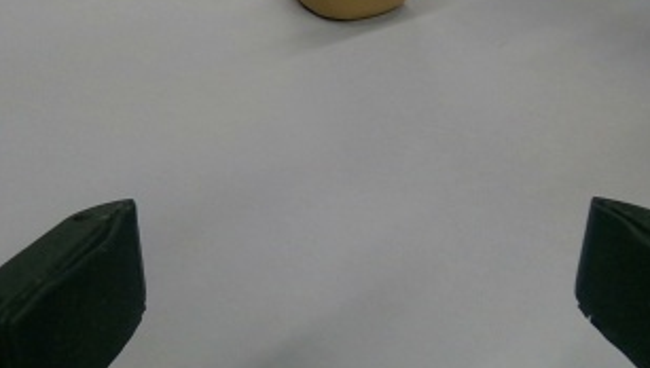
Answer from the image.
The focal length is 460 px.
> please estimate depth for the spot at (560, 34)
Estimated at 322 mm.
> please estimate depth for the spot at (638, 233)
Estimated at 78 mm.
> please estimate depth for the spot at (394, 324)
Estimated at 156 mm.
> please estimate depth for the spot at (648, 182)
Estimated at 223 mm.
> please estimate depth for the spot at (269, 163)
Estimated at 203 mm.
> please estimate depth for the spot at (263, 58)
Estimated at 261 mm.
